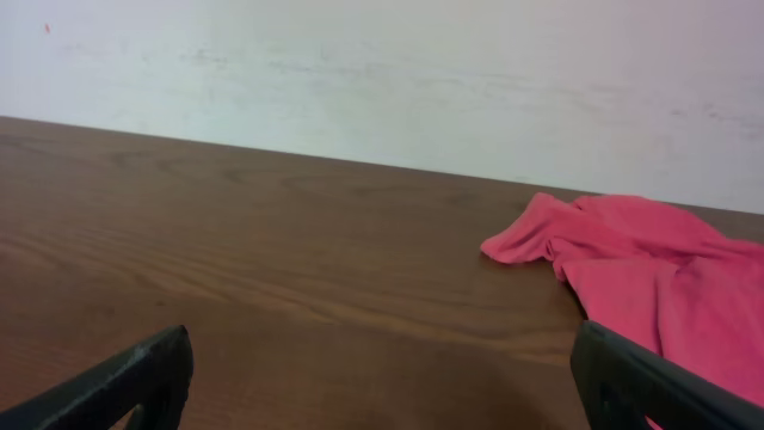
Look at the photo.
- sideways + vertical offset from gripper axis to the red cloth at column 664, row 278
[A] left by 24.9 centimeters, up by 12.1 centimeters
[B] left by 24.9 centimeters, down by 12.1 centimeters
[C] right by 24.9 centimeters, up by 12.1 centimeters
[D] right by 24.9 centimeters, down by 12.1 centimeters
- [D]
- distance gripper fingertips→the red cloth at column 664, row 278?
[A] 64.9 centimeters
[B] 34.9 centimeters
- [B]
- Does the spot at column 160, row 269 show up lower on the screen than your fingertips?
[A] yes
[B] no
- [B]
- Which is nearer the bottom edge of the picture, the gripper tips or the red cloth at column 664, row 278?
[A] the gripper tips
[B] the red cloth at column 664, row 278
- [A]
